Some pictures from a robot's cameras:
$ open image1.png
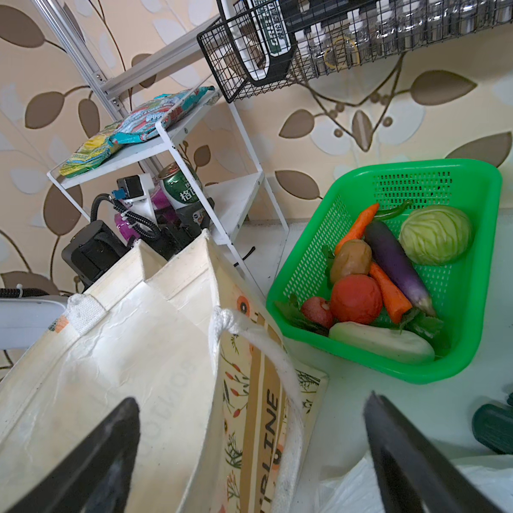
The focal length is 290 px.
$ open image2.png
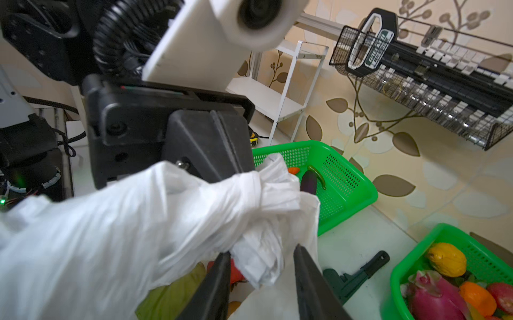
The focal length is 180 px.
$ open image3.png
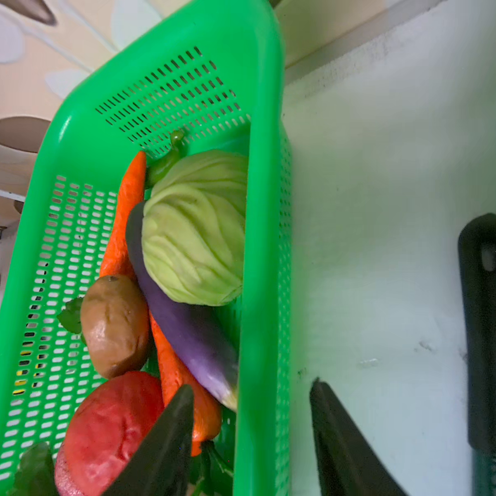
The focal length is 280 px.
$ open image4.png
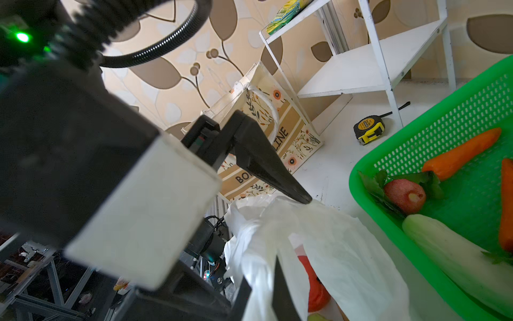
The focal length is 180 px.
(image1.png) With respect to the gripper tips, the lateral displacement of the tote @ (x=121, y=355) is 15.1 centimetres to the left.
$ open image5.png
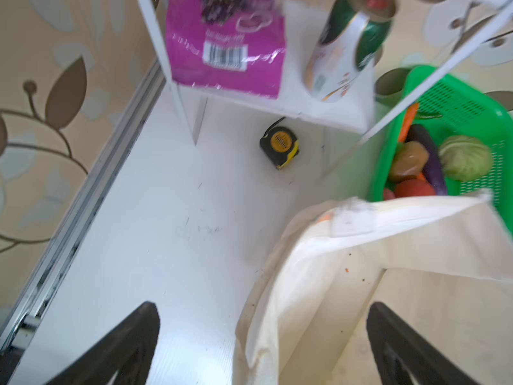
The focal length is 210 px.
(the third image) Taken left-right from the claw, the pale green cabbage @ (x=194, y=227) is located 3.0 centimetres to the left.
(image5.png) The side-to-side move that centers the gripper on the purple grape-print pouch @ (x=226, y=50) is 3.7 centimetres to the left.
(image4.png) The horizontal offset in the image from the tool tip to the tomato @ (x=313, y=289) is 1.9 centimetres to the right.
